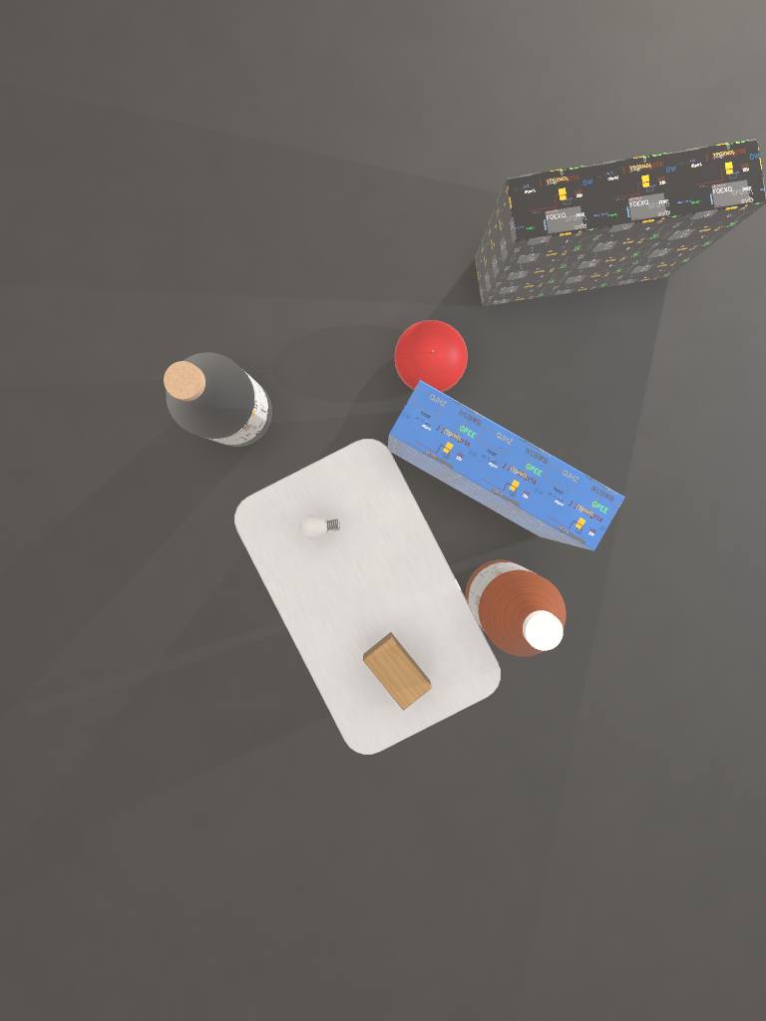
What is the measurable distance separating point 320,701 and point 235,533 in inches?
8.05

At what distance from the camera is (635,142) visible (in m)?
1.097

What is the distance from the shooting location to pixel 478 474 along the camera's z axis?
815 millimetres

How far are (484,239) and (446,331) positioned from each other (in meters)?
0.098

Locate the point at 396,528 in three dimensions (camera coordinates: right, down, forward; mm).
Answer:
(12, 17, 937)

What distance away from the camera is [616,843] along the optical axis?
3.637 ft

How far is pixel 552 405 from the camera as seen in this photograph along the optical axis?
110.2 cm

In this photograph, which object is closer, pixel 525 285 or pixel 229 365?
pixel 229 365

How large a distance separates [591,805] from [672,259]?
0.582m

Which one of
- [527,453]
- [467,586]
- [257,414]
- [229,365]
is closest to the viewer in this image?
[527,453]

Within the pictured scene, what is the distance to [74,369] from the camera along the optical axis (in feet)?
3.611

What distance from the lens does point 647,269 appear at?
1.034m

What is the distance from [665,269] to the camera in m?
1.050

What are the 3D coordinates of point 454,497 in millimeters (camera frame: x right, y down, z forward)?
(77, -15, 1103)

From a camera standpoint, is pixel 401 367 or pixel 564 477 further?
pixel 401 367

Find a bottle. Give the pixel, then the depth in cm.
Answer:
[516,607], 87.1 cm

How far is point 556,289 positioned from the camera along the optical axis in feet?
3.498

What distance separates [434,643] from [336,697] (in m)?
0.103
